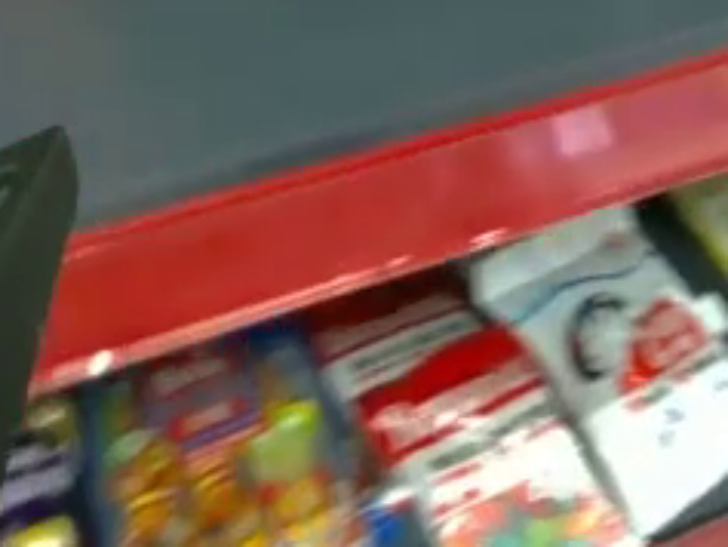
1. Is the surface at <618, 23> further back in the scene than the surface at <314, 428>?
no
2. Which one is more distant from the lens: the surface at <161, 444> or the surface at <1, 93>? Reply in plain English.
The surface at <161, 444> lies farther out.
3. Is the surface at <105, 324> or is the surface at <465, 299> the farther one from the camera? Reply in plain English.
That would be the surface at <465, 299>.
4. What's the z-distance of the surface at <213, 437> from the camera? Reply in plain English.
It's about 65.7 centimetres away.
